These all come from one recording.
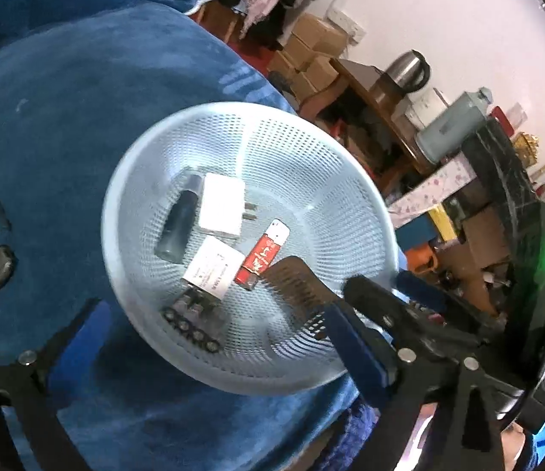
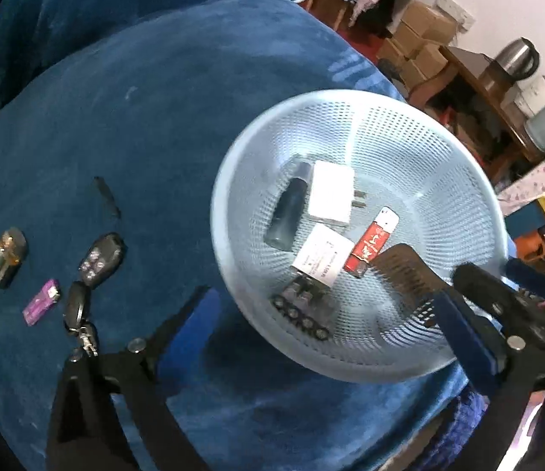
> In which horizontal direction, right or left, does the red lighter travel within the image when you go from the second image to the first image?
Left
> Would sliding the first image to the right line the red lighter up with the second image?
Yes
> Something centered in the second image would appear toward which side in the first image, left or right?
Left
